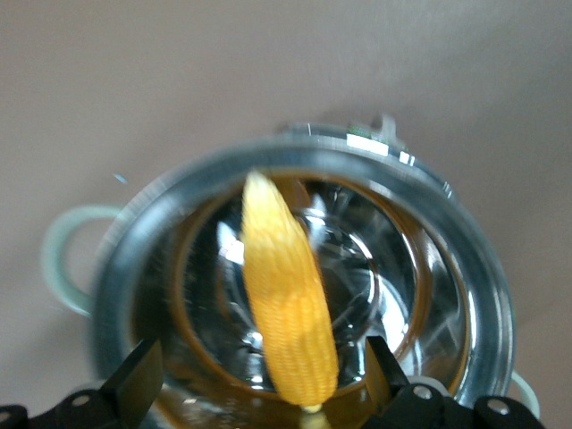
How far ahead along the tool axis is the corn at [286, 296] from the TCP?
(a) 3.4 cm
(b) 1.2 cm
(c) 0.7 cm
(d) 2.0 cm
(a)
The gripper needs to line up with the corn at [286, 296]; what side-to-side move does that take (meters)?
0.010 m right
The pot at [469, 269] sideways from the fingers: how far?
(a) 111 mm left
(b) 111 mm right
(b)
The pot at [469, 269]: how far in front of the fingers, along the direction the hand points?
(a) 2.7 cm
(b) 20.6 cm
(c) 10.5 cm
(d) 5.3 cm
(a)
